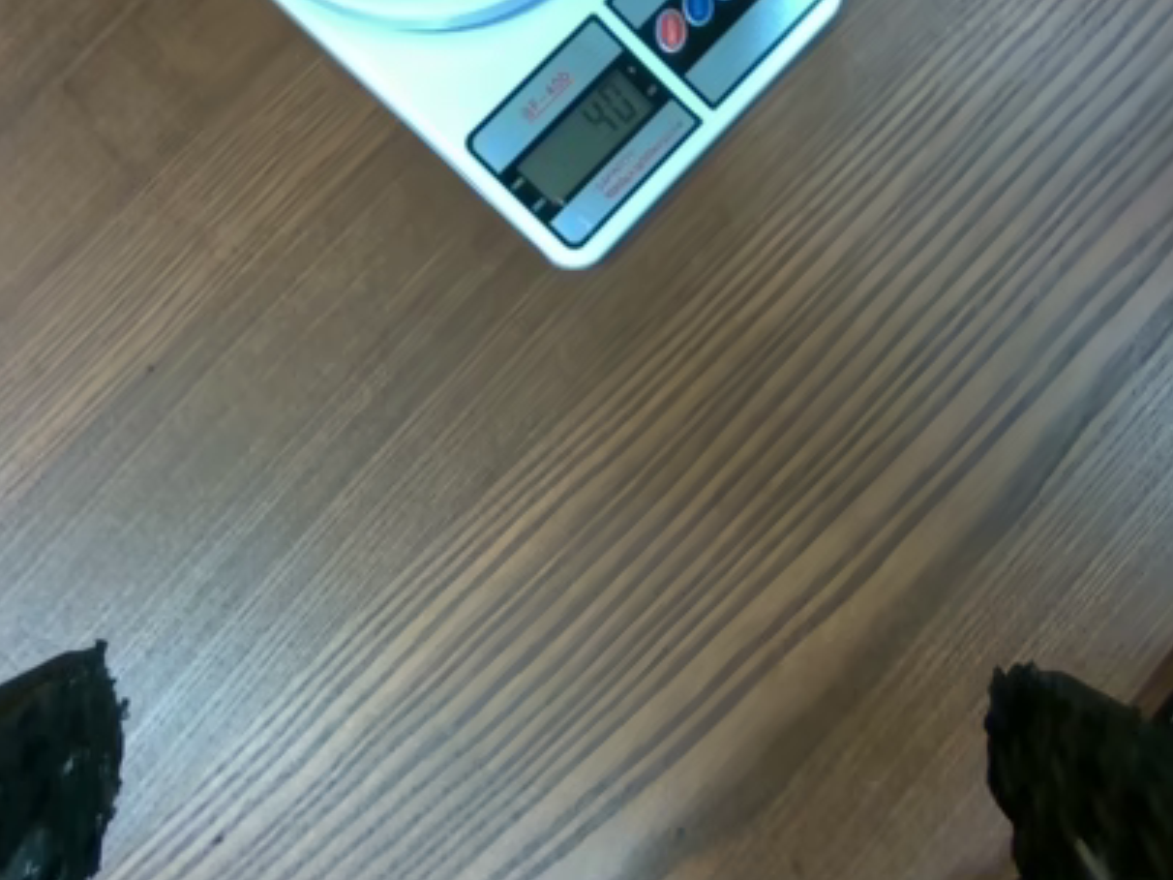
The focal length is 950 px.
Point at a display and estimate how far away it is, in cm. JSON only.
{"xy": [611, 114], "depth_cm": 32.9}
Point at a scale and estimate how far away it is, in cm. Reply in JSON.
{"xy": [570, 68], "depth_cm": 32.8}
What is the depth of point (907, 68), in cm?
35.2
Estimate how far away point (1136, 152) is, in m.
0.350
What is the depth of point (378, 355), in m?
0.336
